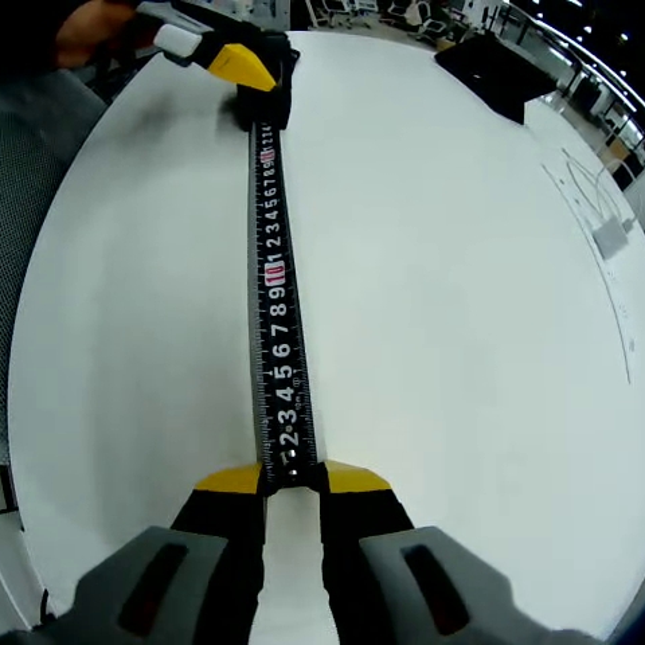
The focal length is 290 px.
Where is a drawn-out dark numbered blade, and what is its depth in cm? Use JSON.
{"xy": [282, 399], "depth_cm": 12.2}
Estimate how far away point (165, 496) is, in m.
0.117
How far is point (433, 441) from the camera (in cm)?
12.4
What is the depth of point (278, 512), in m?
0.115
